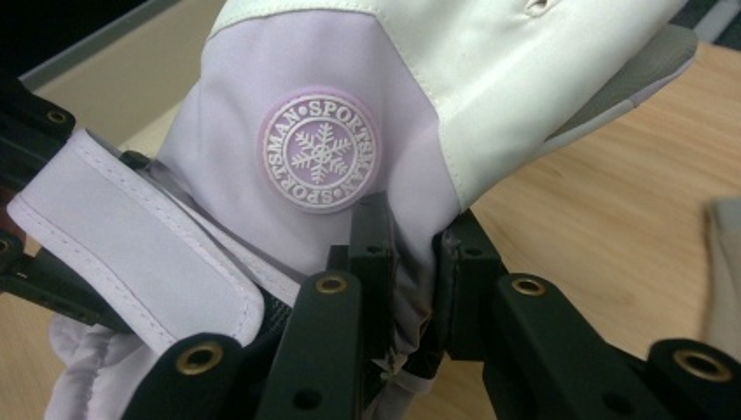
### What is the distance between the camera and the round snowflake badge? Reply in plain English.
The depth is 8.7 cm.

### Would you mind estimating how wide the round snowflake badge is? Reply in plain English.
2.6 cm

